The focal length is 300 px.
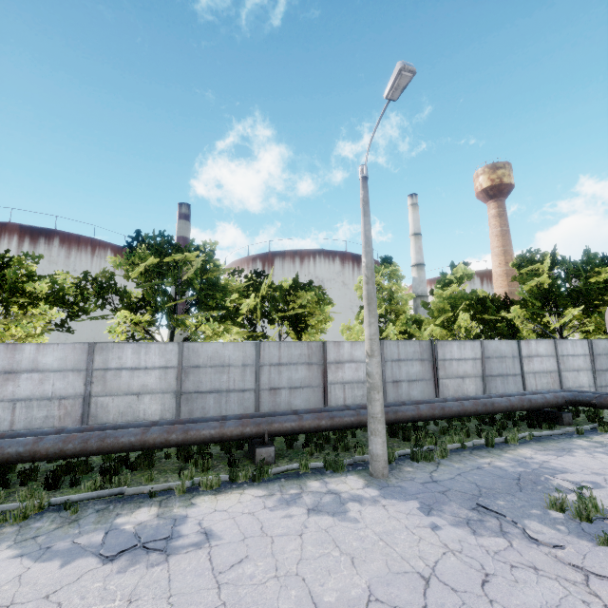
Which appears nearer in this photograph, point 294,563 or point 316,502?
point 294,563

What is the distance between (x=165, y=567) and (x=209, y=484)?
274cm

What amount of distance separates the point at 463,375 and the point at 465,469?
303 inches

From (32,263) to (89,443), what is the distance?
13967 mm

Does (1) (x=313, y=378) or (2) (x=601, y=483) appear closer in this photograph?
(2) (x=601, y=483)

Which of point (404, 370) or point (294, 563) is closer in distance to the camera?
point (294, 563)

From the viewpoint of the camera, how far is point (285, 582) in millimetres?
4395

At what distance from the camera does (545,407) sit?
502 inches

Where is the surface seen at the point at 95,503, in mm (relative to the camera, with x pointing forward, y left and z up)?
(6832, 4686, -4494)

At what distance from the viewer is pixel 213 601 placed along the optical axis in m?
4.08

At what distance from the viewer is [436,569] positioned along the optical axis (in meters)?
4.61

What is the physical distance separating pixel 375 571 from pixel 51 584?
4.77 meters

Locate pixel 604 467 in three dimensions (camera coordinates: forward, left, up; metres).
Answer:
(8.35, -8.26, -4.50)

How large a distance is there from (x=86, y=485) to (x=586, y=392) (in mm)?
19342

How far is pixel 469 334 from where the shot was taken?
19109 mm

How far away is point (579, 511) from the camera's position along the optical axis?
19.0ft

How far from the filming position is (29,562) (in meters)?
4.91

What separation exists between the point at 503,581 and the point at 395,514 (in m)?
2.11

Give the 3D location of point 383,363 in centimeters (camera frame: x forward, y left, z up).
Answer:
(1401, -366, -274)

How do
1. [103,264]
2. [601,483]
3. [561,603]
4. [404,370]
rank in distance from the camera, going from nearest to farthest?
1. [561,603]
2. [601,483]
3. [404,370]
4. [103,264]

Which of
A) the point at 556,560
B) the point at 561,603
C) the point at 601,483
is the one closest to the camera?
the point at 561,603

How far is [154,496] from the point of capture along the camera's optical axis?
7.07 meters

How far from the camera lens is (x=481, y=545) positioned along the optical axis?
16.9 feet
